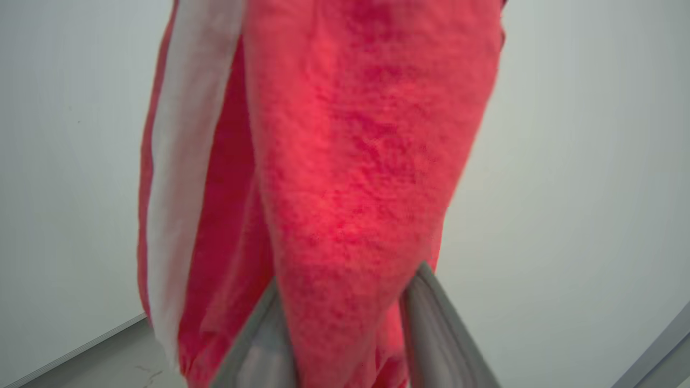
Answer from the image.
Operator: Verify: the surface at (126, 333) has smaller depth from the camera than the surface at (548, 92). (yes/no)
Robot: No
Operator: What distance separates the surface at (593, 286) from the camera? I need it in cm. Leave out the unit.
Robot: 46.2
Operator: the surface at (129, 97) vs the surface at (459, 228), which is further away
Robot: surface at (459, 228)
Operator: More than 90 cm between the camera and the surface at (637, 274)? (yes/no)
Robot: No
